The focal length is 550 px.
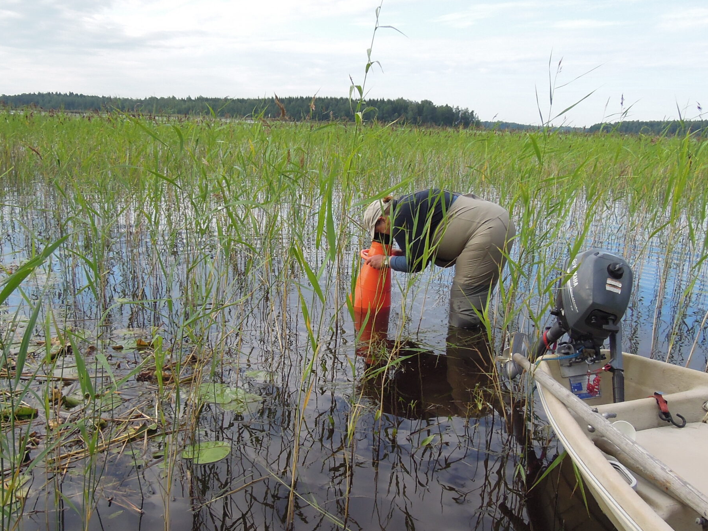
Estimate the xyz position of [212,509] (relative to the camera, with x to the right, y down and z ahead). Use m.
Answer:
(-0.59, 1.01, 2.23)

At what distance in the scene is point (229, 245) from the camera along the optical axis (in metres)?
2.72

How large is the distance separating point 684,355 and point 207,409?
3.57 metres

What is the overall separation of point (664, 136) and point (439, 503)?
4090 mm

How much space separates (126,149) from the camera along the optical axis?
484 cm

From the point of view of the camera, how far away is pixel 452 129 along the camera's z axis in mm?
10371

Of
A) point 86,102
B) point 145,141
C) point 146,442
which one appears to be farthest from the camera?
point 86,102

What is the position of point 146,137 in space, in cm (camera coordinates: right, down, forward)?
(-199, -122, 524)

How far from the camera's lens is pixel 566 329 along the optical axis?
9.55 feet

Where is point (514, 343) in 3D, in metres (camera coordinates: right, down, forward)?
(0.90, 0.44, 3.19)

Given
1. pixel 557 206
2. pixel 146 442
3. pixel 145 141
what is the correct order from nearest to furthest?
pixel 146 442
pixel 557 206
pixel 145 141

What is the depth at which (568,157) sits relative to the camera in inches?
307

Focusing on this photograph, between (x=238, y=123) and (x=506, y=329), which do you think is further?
(x=238, y=123)

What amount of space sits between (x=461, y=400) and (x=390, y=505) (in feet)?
3.98

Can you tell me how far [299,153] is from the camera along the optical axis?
4.11 meters

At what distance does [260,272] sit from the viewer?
14.3 ft

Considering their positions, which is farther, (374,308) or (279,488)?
(374,308)

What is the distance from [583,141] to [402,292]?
618cm

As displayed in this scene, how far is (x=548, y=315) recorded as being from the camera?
4.15 m

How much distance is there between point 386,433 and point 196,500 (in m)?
1.09

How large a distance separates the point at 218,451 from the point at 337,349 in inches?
59.0

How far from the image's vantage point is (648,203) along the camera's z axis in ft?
18.9

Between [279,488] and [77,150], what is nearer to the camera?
[279,488]
